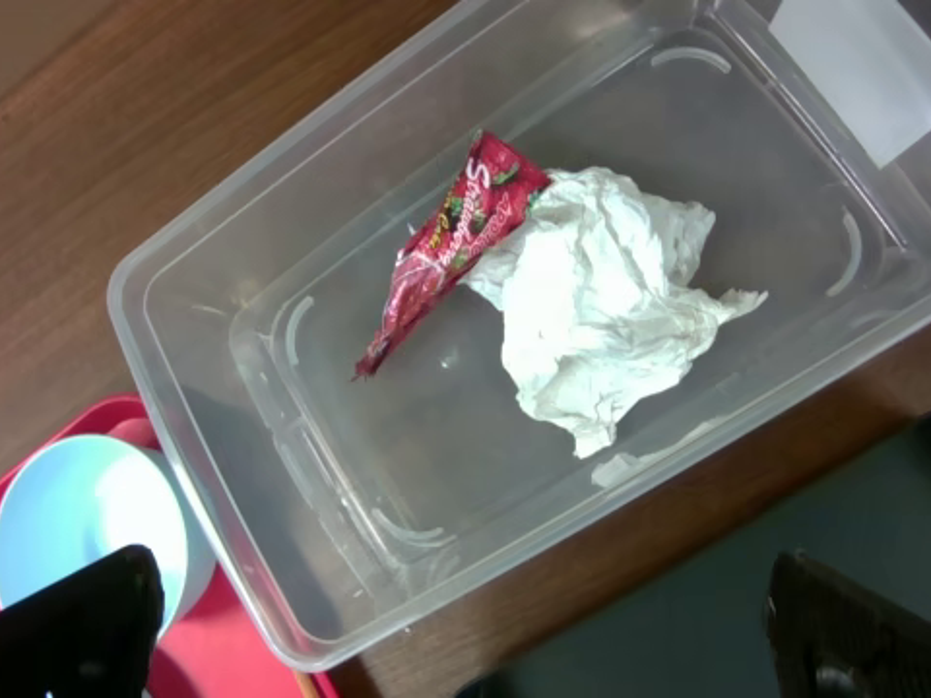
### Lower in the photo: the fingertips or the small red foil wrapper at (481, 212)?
The fingertips.

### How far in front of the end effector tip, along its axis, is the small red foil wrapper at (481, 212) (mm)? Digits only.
228

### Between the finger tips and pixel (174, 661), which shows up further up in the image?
The finger tips.

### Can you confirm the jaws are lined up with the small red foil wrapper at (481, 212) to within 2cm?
Yep.

